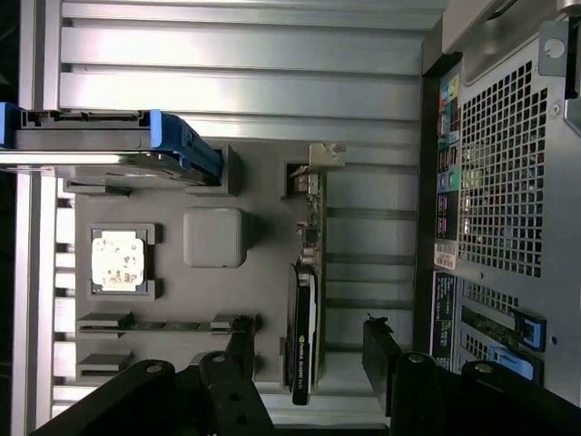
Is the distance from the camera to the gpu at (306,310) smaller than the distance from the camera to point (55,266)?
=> yes
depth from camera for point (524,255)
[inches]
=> 7.4 in
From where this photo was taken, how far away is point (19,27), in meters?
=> 0.320 m
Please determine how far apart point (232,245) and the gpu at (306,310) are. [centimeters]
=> 8.9 cm
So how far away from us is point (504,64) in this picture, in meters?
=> 0.205 m
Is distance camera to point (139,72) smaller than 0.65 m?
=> yes
